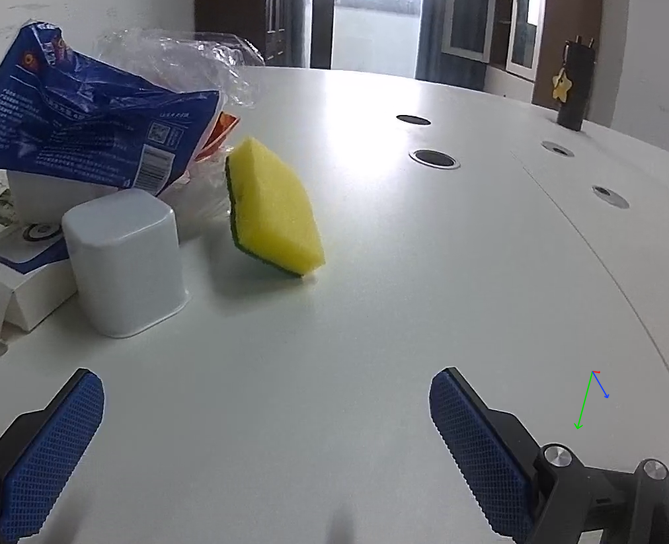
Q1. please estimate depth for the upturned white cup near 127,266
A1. 17.4 cm.

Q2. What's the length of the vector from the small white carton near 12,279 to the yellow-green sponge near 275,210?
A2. 15.7 cm.

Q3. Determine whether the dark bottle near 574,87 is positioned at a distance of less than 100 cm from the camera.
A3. Yes.

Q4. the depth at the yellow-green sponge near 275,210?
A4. 23.3 cm.

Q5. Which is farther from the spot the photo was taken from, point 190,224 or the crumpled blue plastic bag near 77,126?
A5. Point 190,224.

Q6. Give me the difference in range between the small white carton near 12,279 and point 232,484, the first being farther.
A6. 2.8 cm.

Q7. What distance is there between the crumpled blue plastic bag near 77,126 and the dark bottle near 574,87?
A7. 92.7 cm.

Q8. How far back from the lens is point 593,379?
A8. 19.8 cm.

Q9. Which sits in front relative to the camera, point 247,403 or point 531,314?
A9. Point 247,403.

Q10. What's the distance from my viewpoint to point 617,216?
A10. 40.0 cm.

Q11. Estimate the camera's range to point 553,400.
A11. 18.5 cm.

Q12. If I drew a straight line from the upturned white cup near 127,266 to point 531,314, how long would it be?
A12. 23.8 cm.

